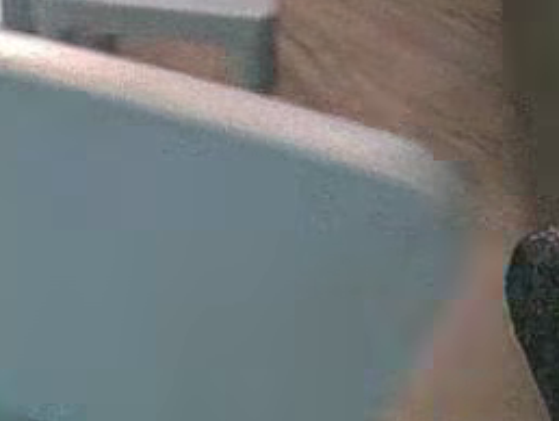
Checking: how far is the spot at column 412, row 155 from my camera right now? about 30.4cm
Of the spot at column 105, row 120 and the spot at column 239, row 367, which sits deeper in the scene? the spot at column 239, row 367
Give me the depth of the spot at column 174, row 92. about 30.5cm
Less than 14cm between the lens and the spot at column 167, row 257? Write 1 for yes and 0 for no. 0
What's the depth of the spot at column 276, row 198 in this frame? about 30.5cm
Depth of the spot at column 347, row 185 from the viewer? about 29.7cm
